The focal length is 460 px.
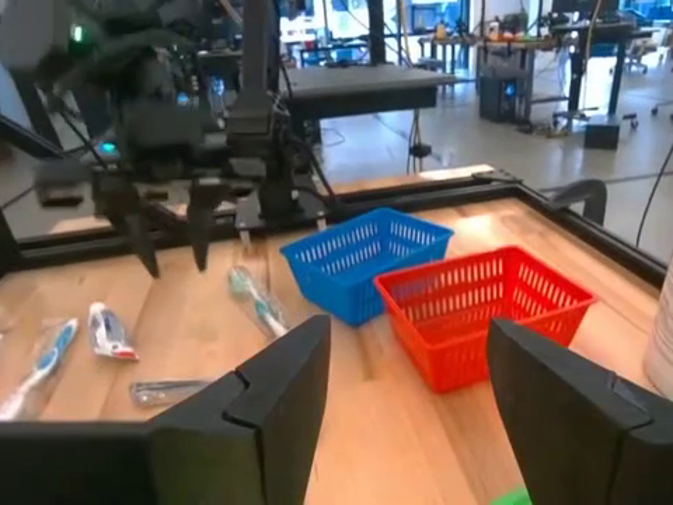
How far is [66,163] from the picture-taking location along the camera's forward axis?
36.1cm

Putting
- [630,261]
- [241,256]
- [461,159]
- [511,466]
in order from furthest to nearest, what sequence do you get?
[461,159]
[241,256]
[630,261]
[511,466]

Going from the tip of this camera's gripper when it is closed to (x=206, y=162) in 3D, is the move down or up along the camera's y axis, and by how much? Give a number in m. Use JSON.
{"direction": "up", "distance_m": 0.096}

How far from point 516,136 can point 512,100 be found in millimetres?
409

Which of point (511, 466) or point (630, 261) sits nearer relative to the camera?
point (511, 466)

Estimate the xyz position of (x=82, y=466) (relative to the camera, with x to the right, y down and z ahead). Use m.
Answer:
(-0.019, 0.016, 0.035)

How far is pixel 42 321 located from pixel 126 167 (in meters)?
0.24

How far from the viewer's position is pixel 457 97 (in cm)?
515.1

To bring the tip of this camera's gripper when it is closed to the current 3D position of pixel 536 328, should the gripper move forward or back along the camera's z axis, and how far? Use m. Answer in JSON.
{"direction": "forward", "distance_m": 0.229}

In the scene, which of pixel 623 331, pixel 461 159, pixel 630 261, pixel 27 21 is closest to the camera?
pixel 27 21

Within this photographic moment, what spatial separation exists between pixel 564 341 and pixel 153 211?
520mm

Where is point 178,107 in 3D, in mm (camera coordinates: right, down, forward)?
(-125, -116, 377)

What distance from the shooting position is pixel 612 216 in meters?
2.44

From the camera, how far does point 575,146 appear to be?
365.1 centimetres

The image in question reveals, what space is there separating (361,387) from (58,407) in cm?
24.3

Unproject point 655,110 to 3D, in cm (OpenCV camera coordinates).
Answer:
(304.6, -136.2, 409.3)

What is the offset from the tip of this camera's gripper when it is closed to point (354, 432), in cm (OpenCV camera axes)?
(-0.7, 11.2, 22.3)

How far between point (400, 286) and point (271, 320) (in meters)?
0.13

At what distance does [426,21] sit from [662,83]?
2.40 m

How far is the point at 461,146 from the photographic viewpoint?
12.930ft

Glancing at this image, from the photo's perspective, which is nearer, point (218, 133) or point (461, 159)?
point (218, 133)

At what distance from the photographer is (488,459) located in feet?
0.96

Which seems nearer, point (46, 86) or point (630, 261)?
point (46, 86)

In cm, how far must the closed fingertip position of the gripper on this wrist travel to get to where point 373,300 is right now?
32.5

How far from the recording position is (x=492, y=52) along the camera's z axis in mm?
4156

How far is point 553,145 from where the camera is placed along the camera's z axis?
3.75 m

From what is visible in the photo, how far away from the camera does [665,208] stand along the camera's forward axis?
2.47 meters
